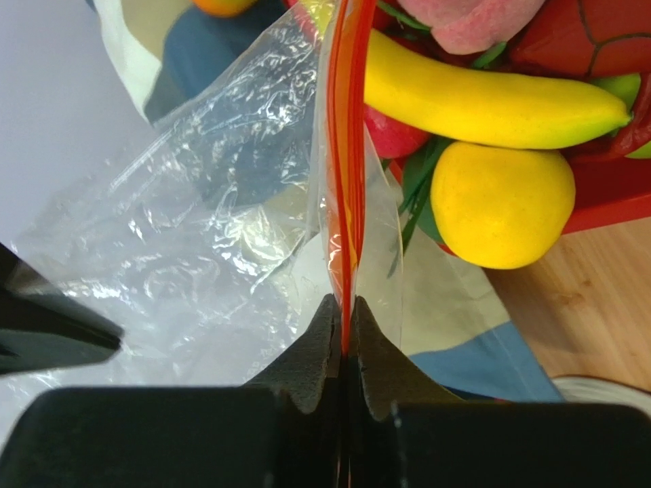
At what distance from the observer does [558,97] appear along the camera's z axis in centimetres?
19.0

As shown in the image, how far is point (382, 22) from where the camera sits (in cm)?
24.2

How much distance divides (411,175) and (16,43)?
2.104ft

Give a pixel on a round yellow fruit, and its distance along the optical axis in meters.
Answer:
[500, 203], 0.218 meters

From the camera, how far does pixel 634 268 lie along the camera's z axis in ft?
1.063

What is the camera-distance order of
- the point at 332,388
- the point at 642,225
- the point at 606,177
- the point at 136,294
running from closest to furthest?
the point at 332,388 < the point at 136,294 < the point at 606,177 < the point at 642,225

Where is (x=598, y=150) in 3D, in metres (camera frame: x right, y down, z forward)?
(0.136, -0.046, 0.211)

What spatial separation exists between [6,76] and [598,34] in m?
0.741

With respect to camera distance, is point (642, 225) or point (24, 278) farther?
point (642, 225)

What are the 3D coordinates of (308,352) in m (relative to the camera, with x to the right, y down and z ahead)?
(-0.003, 0.023, 0.092)

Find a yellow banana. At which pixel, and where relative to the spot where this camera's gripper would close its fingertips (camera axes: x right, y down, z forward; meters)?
(479, 100), offset (0.069, -0.091, 0.064)

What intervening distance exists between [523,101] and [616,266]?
0.697 feet

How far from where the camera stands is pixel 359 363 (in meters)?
0.086

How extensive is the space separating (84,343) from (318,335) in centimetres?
13.5

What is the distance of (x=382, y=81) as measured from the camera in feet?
0.780

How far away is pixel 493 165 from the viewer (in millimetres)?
217

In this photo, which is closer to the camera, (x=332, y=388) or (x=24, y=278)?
(x=332, y=388)

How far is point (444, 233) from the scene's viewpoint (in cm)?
25.7

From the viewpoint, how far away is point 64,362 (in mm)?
195

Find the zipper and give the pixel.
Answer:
[348, 152]
